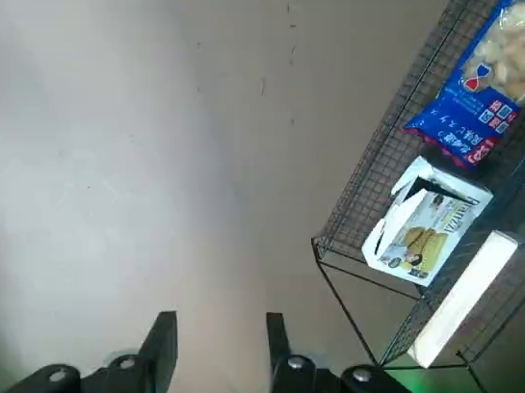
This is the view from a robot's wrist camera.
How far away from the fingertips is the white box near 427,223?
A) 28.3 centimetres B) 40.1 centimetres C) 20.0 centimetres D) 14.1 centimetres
B)
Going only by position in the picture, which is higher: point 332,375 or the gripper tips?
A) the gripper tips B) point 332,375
A)
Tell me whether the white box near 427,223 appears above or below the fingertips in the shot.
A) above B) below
A)
